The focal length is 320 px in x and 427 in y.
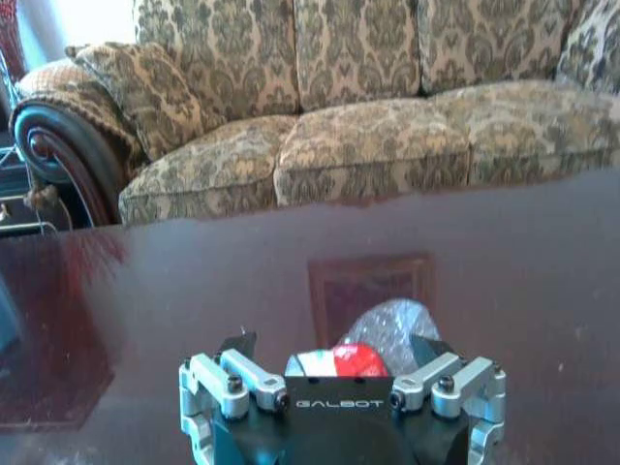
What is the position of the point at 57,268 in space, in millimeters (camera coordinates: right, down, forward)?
(-439, 39, 535)

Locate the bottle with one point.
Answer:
(363, 349)

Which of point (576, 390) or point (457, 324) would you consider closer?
point (576, 390)

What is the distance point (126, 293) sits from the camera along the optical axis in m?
0.45

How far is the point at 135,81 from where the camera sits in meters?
1.12

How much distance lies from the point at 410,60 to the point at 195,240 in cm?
118.0

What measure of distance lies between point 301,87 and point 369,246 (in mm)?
1122

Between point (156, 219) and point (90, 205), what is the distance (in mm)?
276

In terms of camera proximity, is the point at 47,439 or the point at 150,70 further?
the point at 150,70

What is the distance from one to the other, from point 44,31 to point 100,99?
1.21 m

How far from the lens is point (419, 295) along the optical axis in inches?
13.91

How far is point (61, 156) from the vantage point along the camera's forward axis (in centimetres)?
101.7

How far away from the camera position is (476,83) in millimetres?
1326

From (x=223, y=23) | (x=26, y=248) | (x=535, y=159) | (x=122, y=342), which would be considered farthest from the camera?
(x=223, y=23)

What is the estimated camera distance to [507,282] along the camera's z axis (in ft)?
1.14

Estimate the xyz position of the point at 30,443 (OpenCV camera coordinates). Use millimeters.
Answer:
(-256, 139, 283)

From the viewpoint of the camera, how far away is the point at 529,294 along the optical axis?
1.079ft

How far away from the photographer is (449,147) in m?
0.87
